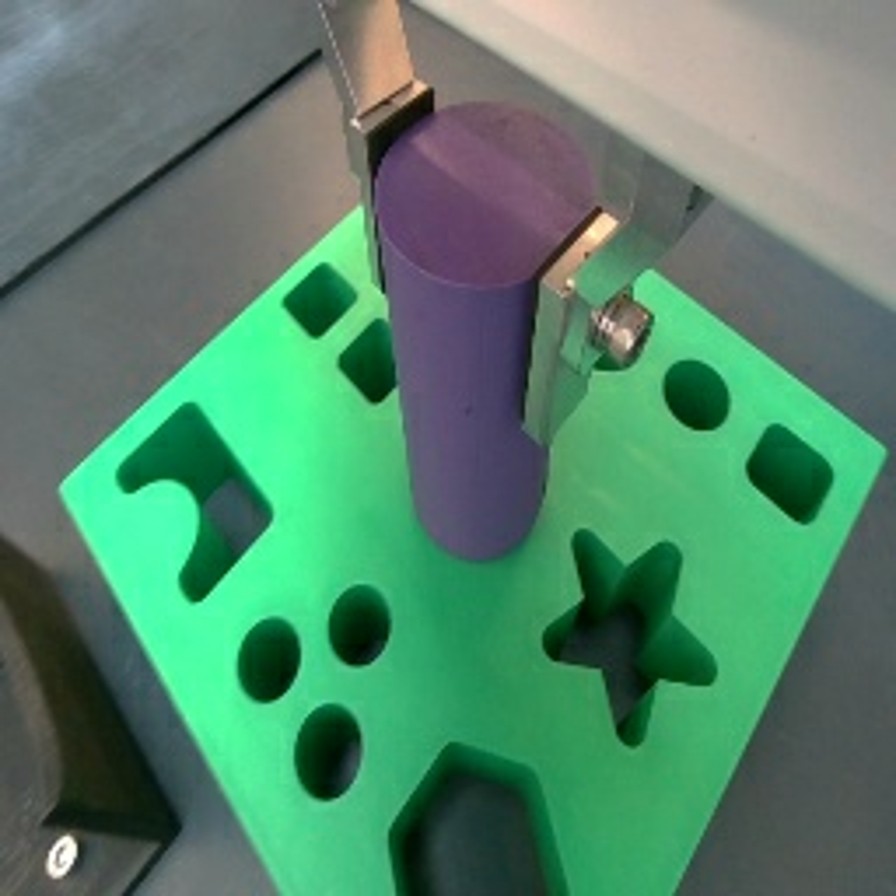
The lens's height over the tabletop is 23 cm.
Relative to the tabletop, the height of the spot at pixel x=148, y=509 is 5 cm.
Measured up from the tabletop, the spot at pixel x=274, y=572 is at 5 cm.
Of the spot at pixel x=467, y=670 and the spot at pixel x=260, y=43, the spot at pixel x=467, y=670 is higher.
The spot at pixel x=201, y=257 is 0 cm above the tabletop.
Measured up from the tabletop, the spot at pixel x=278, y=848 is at 5 cm.
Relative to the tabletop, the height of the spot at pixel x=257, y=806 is 5 cm.
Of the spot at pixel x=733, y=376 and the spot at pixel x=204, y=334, the spot at pixel x=733, y=376 is higher.
